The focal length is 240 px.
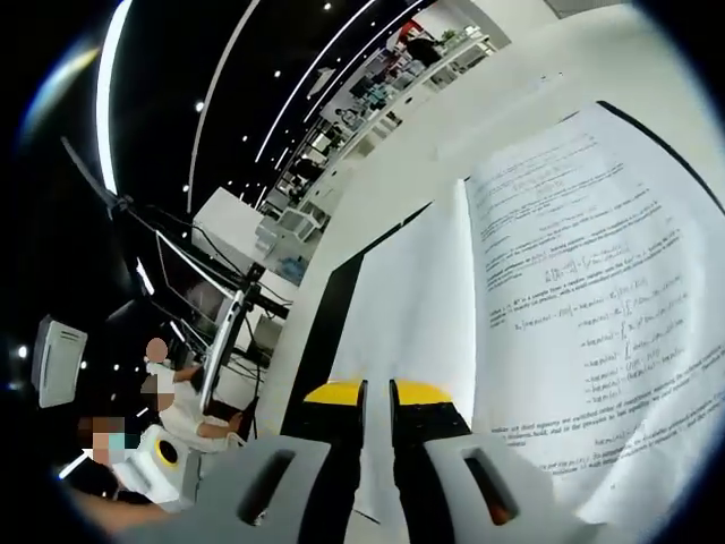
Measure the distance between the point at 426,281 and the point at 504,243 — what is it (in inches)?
2.97

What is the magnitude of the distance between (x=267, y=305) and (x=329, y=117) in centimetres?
592.8

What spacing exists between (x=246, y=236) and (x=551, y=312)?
4552mm

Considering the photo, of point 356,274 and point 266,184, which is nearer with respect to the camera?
point 356,274

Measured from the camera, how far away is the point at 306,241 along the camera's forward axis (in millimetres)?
3276

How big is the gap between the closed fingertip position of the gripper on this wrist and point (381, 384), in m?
0.06

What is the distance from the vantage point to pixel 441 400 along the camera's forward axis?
86 mm

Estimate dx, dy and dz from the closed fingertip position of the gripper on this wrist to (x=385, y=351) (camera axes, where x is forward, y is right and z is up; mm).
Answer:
(72, 8, -2)

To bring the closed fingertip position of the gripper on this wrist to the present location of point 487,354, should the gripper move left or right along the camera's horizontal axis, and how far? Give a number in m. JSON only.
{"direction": "right", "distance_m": 0.060}

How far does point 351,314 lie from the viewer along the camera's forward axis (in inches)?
11.53

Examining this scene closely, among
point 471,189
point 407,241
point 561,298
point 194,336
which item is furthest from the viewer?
point 194,336

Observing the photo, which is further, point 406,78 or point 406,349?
point 406,78

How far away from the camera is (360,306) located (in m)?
0.28

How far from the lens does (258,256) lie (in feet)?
12.86

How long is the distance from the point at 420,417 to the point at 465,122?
43.8 cm

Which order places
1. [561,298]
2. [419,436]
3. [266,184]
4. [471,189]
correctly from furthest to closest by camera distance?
[266,184] → [471,189] → [561,298] → [419,436]

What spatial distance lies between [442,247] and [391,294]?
7.0 centimetres

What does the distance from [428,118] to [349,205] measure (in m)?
0.34

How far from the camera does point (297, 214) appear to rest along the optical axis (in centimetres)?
297.4

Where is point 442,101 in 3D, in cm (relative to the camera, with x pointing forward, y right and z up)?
(54.5, 20.8, 52.0)

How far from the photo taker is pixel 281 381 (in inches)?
14.68

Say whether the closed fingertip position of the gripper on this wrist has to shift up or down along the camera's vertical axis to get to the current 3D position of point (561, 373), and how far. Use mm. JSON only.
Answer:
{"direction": "up", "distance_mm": 18}

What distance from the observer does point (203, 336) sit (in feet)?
3.62

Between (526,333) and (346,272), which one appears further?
(346,272)

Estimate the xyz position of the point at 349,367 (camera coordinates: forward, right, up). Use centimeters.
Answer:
(23.1, -2.3, -9.2)

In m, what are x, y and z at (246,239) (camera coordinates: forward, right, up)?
(3.877, -2.278, 0.680)

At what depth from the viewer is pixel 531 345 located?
9.7 centimetres
